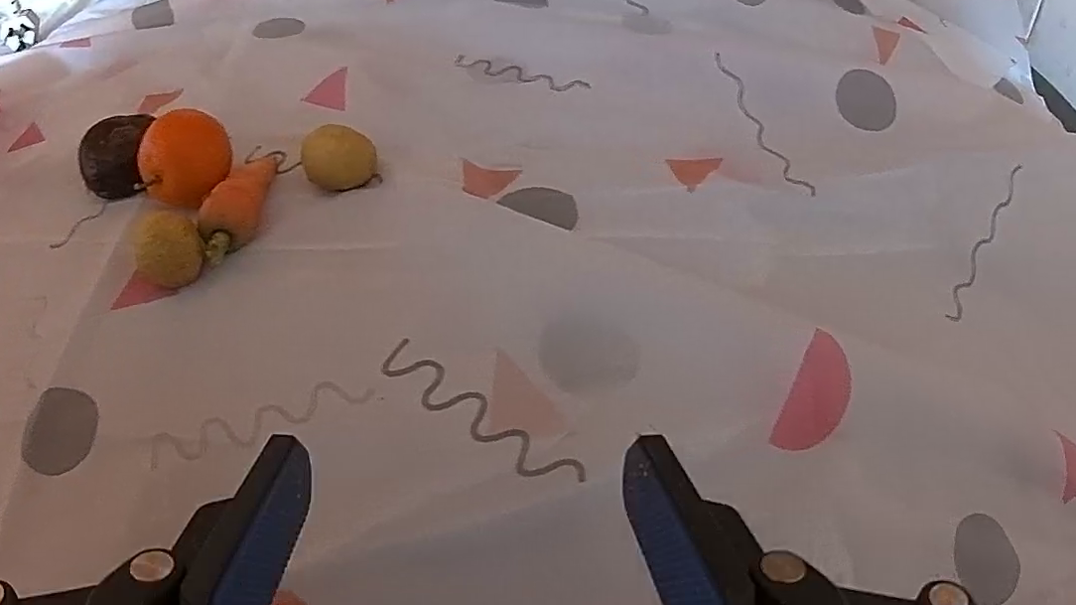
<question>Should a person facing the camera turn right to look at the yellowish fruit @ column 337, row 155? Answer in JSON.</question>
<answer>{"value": "yes"}</answer>
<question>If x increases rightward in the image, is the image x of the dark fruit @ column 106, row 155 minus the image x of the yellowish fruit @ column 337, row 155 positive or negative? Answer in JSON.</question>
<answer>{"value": "negative"}</answer>
